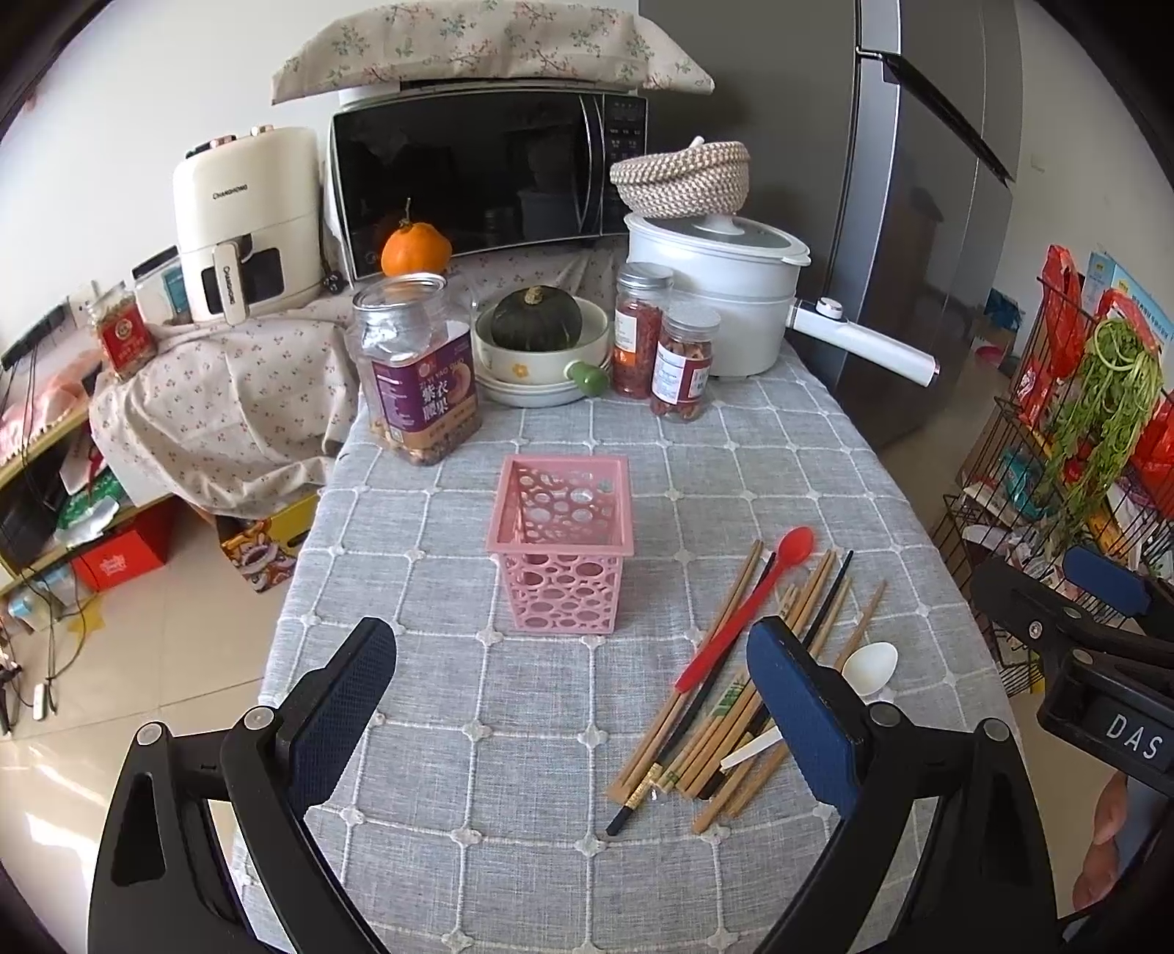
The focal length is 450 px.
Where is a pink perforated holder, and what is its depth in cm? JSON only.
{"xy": [560, 525], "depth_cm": 32.4}
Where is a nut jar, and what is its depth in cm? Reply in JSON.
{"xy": [409, 343], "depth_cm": 34.9}
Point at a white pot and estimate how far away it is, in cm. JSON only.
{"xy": [735, 263], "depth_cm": 41.7}
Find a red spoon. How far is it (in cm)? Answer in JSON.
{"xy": [797, 544], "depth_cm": 35.2}
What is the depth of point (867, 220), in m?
0.443
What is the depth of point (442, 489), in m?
0.403
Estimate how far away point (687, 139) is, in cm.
65.1
